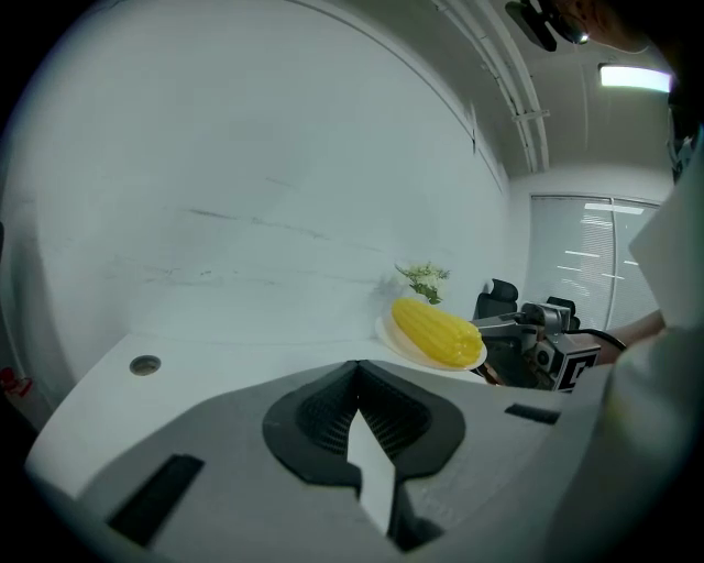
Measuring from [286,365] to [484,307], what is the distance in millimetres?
1561

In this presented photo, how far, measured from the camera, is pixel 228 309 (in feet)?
1.159

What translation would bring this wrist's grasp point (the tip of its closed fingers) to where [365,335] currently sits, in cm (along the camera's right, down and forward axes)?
(3.7, 15.3, 48.9)

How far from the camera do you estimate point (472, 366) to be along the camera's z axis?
0.435 feet

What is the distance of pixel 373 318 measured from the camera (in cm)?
60.5

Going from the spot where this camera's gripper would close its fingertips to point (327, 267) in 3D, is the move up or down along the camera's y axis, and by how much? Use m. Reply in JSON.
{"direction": "up", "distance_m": 0.091}

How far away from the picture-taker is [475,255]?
1051 mm

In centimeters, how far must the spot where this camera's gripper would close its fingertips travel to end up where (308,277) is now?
37.5

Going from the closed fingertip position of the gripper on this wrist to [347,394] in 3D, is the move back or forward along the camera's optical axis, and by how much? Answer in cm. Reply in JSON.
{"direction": "back", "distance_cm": 2.0}

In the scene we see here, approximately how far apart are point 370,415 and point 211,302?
43.0 cm

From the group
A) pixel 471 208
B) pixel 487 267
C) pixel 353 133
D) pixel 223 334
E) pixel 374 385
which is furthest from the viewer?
pixel 487 267

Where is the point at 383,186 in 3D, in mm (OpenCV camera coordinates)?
(104, -332, 535)

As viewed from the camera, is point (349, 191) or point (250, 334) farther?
point (349, 191)

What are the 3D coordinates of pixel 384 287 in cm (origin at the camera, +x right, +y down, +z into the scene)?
(11.4, 2.6, 61.0)

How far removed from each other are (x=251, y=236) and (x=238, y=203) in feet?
0.285

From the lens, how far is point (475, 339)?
13.9 centimetres

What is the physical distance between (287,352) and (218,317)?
7.84 inches

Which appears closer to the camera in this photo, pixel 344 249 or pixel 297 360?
pixel 297 360

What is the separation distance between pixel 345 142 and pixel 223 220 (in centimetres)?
42.3

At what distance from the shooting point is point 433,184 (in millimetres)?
683

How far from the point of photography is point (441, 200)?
730mm

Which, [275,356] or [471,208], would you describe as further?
[471,208]

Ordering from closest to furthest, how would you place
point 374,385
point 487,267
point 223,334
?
point 374,385, point 223,334, point 487,267

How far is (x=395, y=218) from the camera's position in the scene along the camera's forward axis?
0.587 meters

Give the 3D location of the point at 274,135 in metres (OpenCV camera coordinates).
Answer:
(-0.209, -0.383, 0.331)

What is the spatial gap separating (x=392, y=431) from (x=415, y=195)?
0.745 m

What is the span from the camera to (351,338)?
1.853 ft
